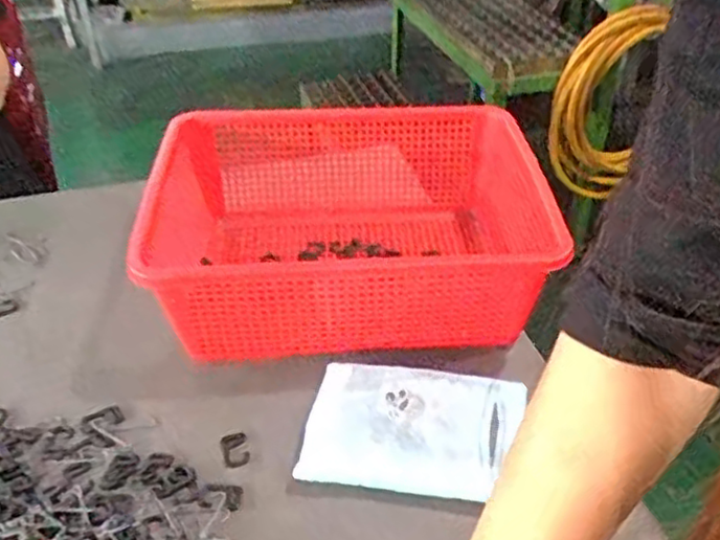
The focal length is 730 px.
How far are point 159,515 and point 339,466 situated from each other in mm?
128

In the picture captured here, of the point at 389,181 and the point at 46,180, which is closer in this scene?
the point at 389,181

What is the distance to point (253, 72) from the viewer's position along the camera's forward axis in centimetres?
276.4

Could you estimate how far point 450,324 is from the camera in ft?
2.011

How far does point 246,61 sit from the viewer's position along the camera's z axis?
8.911ft

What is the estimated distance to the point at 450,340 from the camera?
0.627 meters

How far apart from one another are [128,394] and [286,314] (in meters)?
0.147

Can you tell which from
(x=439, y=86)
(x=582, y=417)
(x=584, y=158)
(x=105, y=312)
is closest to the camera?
(x=582, y=417)

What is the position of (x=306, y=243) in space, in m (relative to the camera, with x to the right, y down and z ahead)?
(-0.057, -0.028, 0.782)

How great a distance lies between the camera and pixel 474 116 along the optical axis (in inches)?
30.84

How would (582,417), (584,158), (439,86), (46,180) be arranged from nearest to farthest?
1. (582,417)
2. (46,180)
3. (584,158)
4. (439,86)

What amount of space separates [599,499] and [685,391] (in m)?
0.064

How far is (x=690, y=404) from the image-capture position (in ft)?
1.058

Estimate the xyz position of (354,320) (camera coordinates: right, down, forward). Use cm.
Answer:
(-0.4, 4.2, 60.0)

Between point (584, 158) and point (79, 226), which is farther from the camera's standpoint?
point (584, 158)

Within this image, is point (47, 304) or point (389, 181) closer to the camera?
point (47, 304)

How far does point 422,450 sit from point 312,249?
0.963 ft

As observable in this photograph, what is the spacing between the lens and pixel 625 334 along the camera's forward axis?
0.308 metres

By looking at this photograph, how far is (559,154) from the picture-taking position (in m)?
1.557

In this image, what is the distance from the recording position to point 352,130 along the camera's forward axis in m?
0.779

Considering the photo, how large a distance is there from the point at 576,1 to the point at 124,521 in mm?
2124

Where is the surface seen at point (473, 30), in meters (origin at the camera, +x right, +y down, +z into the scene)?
(0.272, -0.570, 1.750)

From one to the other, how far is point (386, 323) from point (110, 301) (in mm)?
273
